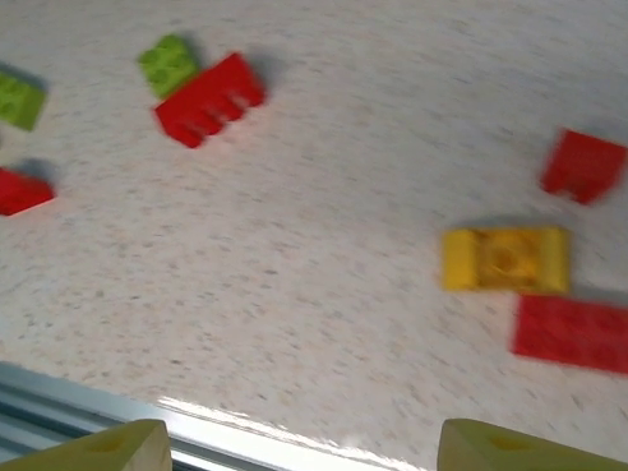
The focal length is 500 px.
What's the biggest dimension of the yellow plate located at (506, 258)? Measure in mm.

around 60 mm

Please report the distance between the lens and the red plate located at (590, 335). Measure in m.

0.231 m, roughly.

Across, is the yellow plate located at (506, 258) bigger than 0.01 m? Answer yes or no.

yes

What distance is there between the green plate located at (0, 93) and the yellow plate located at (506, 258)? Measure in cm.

It's about 35.4 cm.

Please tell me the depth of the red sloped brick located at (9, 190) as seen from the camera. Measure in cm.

It's 33.1 cm away.

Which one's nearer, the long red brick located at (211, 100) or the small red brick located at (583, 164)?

It looks like the small red brick is nearer.

